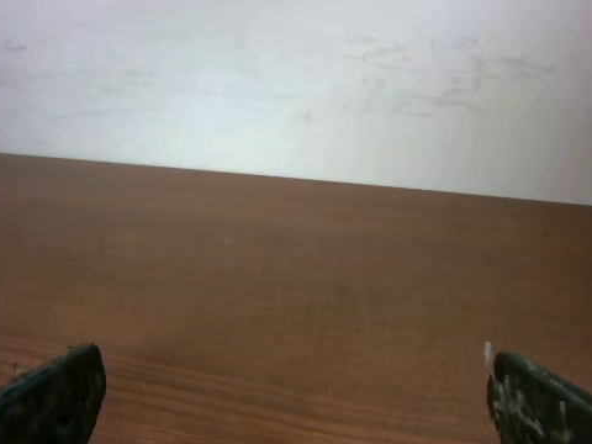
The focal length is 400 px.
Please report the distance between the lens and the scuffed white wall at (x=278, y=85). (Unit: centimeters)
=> 57.9 cm.
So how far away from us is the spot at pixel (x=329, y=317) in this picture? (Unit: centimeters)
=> 36.1 cm.
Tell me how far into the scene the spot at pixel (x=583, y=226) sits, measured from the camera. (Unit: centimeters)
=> 52.8 cm.
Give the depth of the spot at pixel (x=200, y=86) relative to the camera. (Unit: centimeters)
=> 59.6 cm.
